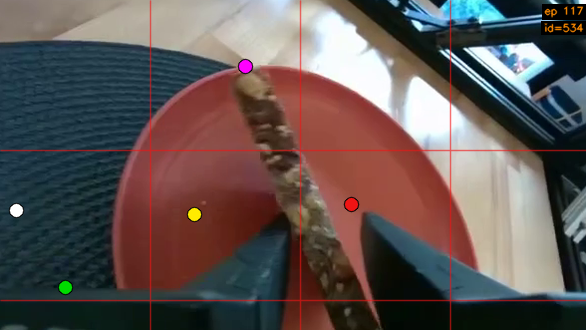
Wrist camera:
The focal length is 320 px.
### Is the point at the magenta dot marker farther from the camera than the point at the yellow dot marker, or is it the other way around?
point at the magenta dot marker

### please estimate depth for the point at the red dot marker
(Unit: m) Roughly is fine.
0.19

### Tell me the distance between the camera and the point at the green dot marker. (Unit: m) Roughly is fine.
0.12

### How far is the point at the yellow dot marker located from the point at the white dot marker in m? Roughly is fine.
0.07

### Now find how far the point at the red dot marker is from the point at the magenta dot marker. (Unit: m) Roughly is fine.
0.12

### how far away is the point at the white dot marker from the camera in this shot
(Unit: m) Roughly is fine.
0.13

